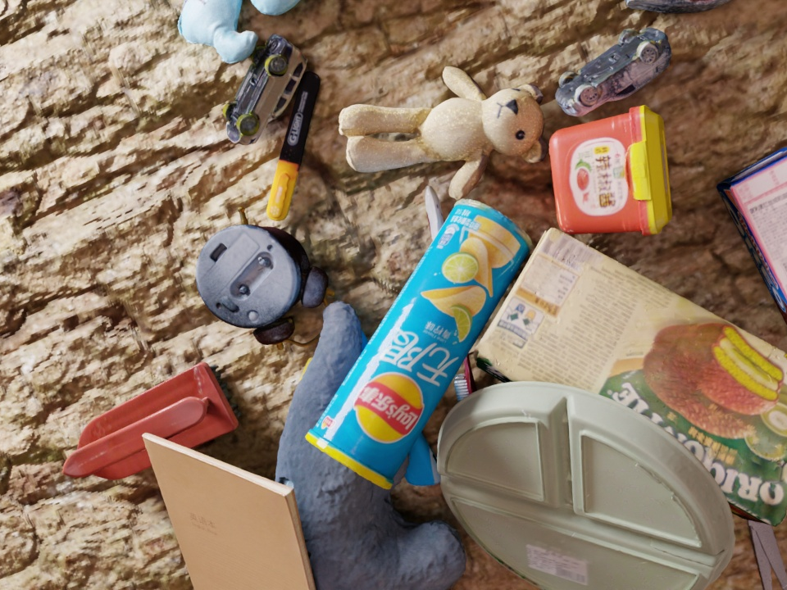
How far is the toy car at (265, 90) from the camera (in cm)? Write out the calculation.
Edge pixels: (290, 42), (234, 142)
Physical span across the line of sight ≈ 9.1 cm
Span in the image = √((290 − 234)² + (142 − 42)²) = 115 px
Focal length ≈ 750 px
Distance from the camera = focal length × physical span ÷ span in the image = 750 × 9.1 ÷ 115 = 59.3 cm
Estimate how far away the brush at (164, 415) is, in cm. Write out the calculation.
Edge pixels: (64, 474), (224, 393)
Physical span across the line of sight ≈ 15.2 cm
Span in the image = √((224 − 64)² + (474 − 393)²) = 179 px
Distance from the camera = focal length × physical span ÷ span in the image = 750 × 15.2 ÷ 179 = 63.7 cm
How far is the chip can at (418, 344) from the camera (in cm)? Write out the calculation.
Edge pixels: (518, 227), (361, 476)
Physical span across the line of sight ≈ 21.8 cm
Span in the image = √((518 − 361)² + (476 − 227)²) = 294 px
Distance from the camera = focal length × physical span ÷ span in the image = 750 × 21.8 ÷ 294 = 55.6 cm
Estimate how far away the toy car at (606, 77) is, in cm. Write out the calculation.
Edge pixels: (562, 109), (666, 35)
Physical span across the line of sight ≈ 9.6 cm
Span in the image = √((666 − 562)² + (109 − 35)²) = 128 px
Distance from the camera = focal length × physical span ÷ span in the image = 750 × 9.6 ÷ 128 = 56.2 cm
